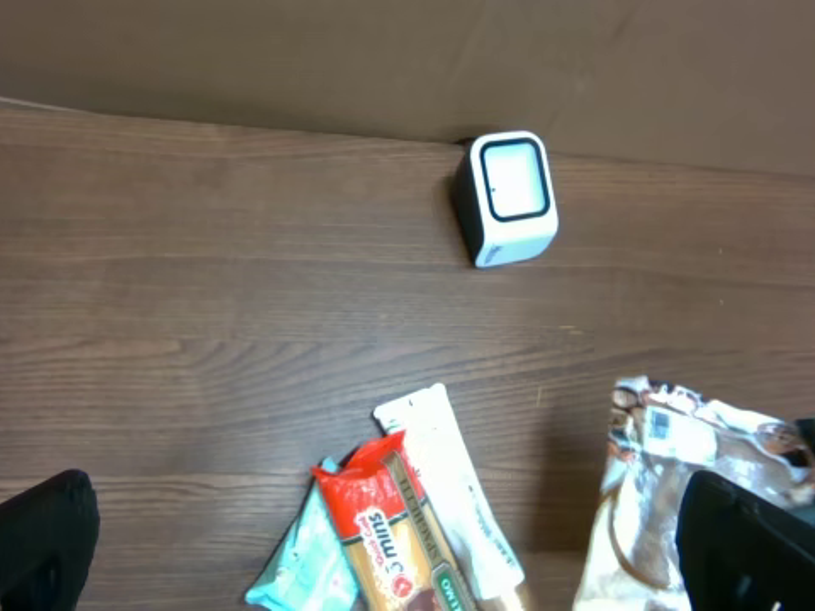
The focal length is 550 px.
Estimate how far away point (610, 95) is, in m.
0.61
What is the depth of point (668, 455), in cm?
38.5
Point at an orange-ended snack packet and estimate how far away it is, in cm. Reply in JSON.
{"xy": [398, 550], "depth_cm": 45.2}
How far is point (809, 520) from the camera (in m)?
0.37
